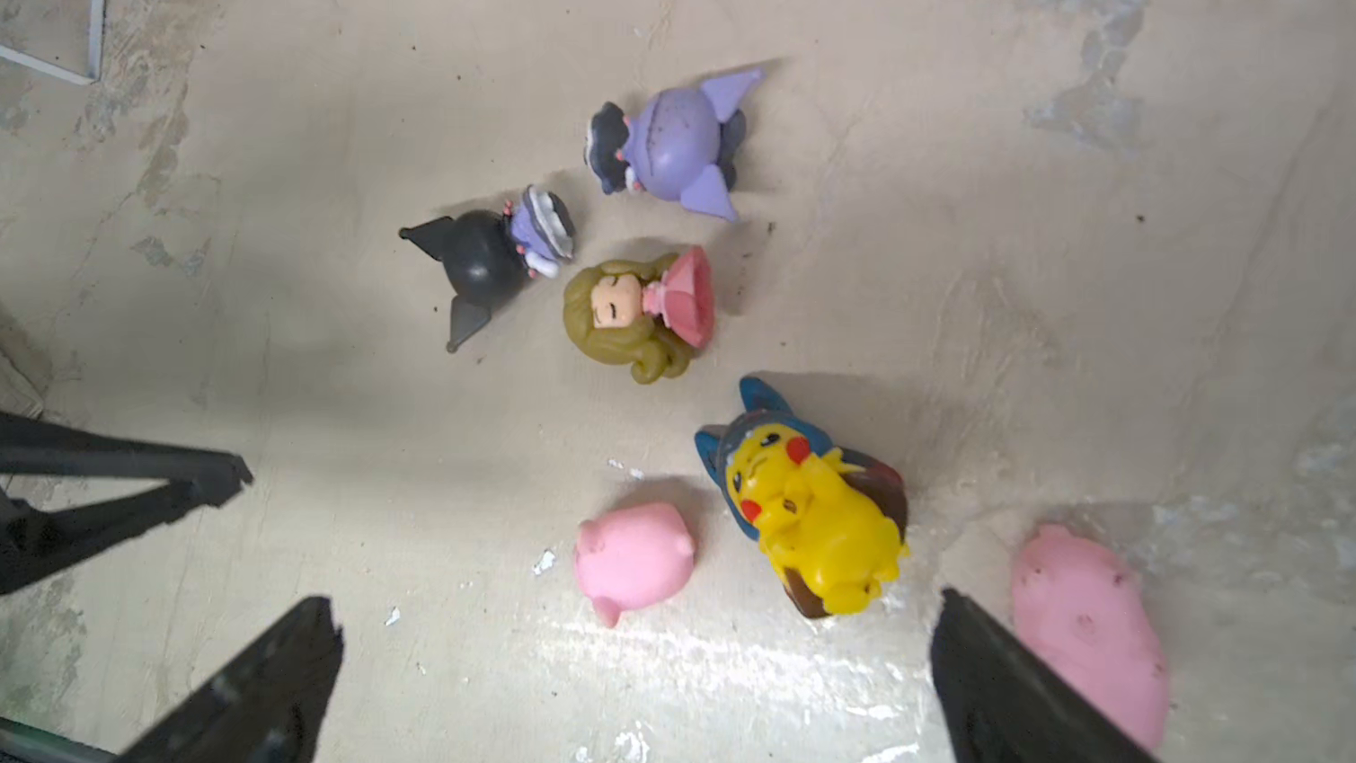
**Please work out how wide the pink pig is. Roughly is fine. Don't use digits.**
Four centimetres.

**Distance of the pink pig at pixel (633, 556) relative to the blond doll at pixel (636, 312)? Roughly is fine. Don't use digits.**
Eight centimetres.

